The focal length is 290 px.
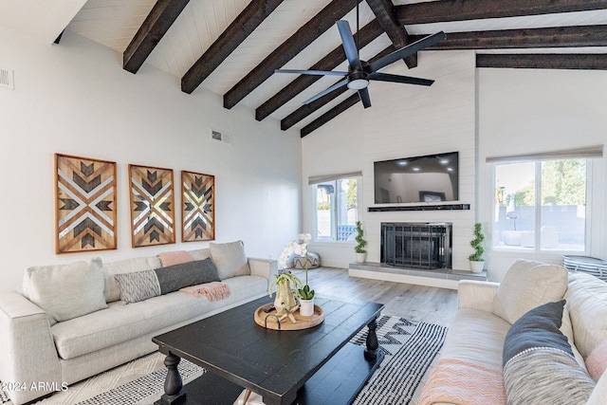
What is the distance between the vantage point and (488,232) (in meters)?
4.79

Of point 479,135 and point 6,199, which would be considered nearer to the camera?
point 6,199

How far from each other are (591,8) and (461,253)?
134 inches

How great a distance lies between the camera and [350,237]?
6.36 metres

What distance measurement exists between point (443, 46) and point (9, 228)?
591 centimetres

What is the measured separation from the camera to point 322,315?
2129 mm

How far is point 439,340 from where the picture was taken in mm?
2787

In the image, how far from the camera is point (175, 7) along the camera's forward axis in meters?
2.95

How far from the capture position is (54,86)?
3135mm

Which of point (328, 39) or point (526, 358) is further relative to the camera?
point (328, 39)

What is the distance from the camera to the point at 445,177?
487 cm

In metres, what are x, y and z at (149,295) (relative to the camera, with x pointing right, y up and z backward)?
(-1.50, -0.90, -2.82)

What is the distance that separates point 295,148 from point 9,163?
4833 millimetres

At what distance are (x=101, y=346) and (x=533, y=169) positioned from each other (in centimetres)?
588

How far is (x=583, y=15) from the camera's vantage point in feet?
10.6

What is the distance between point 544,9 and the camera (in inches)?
120

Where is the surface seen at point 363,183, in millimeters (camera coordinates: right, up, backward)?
(1216, 383, -5852)

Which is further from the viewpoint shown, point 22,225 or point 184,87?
point 184,87

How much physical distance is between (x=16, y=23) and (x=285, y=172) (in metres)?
4.43

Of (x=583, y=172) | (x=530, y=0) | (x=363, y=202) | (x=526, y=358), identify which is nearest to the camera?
(x=526, y=358)

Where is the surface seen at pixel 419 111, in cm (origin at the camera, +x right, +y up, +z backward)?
(209, 164, -521)

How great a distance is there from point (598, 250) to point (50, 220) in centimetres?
688

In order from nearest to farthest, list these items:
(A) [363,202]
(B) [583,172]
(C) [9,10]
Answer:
(C) [9,10] → (B) [583,172] → (A) [363,202]
